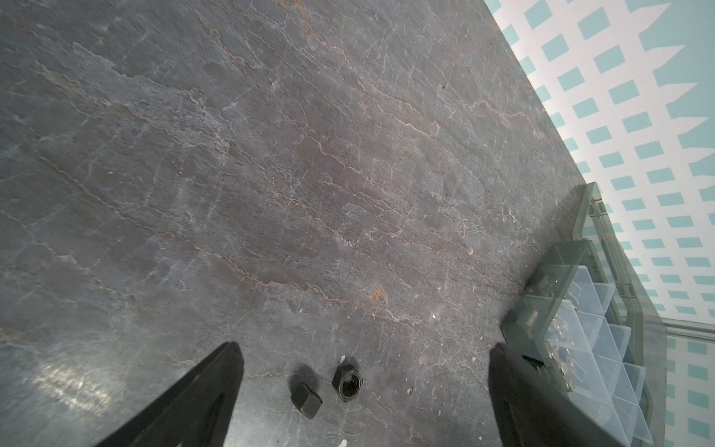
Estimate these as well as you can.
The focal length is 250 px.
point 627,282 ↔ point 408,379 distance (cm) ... 58.5
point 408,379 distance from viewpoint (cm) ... 23.7
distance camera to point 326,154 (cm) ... 22.5
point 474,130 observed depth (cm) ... 33.9
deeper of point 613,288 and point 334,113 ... point 613,288
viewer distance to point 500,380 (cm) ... 8.3
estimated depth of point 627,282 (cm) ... 52.2
